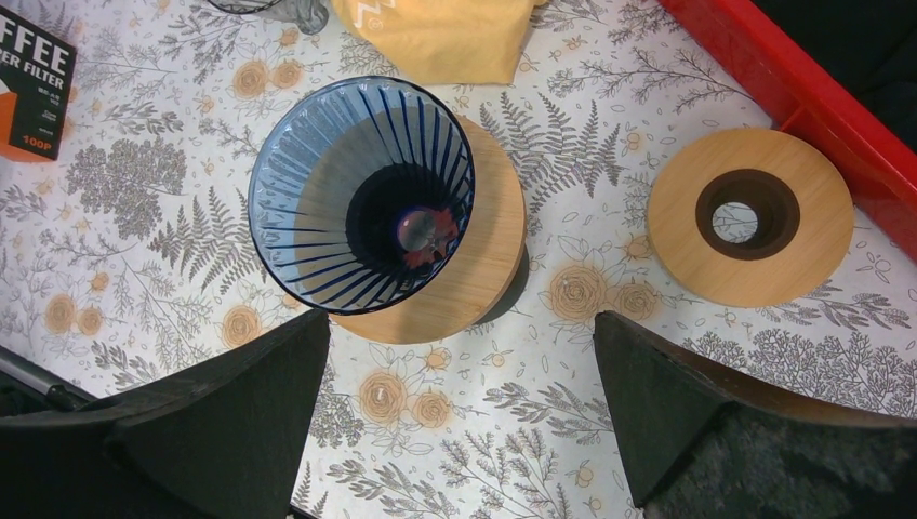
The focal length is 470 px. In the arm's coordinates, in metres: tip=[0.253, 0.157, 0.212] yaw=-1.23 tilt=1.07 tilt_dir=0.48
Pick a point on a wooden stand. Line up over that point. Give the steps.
Wooden stand: pixel (453, 302)
Spot straight below the gripper: (534, 336)
Offset right in the picture ≈ -0.020 m
Offset up in the picture ≈ 0.012 m
Picture right, in the arm's axes = (cos(yaw), sin(yaw)) = (cos(-1.23), sin(-1.23)) = (0.334, -0.942)
Picture up, in the arm's axes = (-sin(yaw), cos(yaw)) = (0.942, 0.334)
Move = offset right × picture right + offset up × picture up = -0.020 × (0.334, -0.942) + 0.012 × (0.942, 0.334) = (0.005, 0.023) m
New position = tip + move = (0.253, 0.157) + (0.005, 0.023) = (0.258, 0.180) m
Distance to move = √(0.005² + 0.023²) = 0.024 m
Lined up to begin with (within 0.02 m)? 0.024 ≥ 0.02, so no
